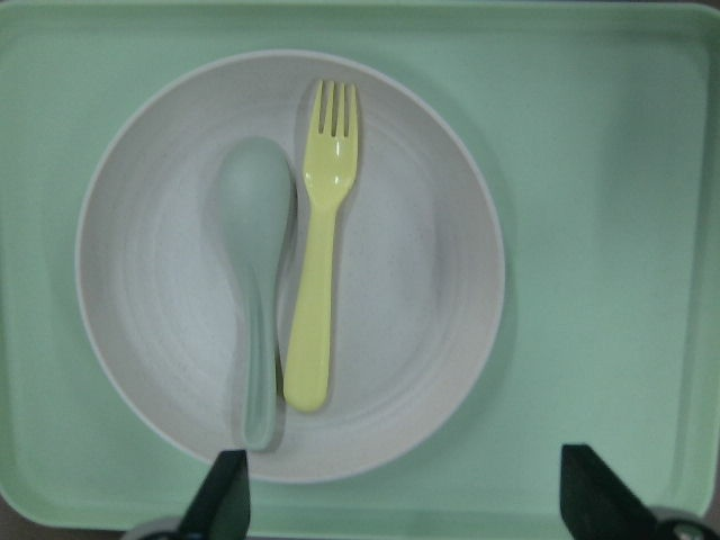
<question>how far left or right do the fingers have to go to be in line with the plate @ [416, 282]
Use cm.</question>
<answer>1.5 to the right</answer>
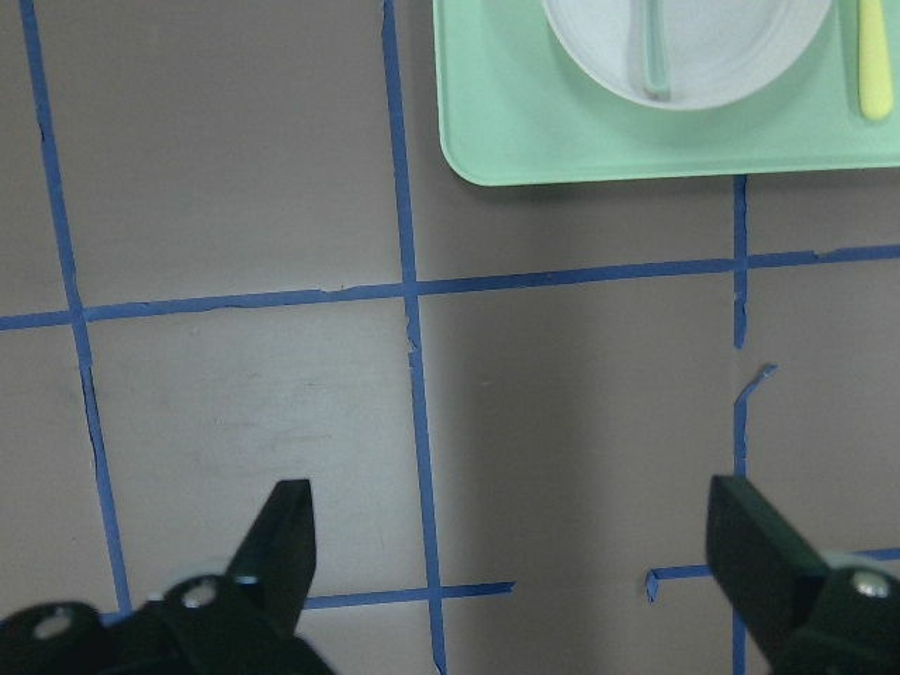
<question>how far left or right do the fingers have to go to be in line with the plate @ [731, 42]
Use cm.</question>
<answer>16.6 to the right</answer>
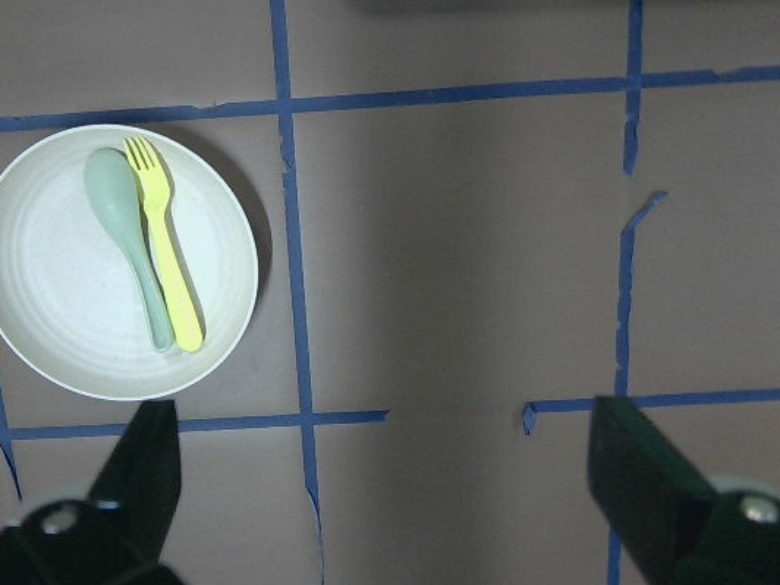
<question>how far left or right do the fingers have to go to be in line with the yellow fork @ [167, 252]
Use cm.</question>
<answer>13.8 to the left</answer>
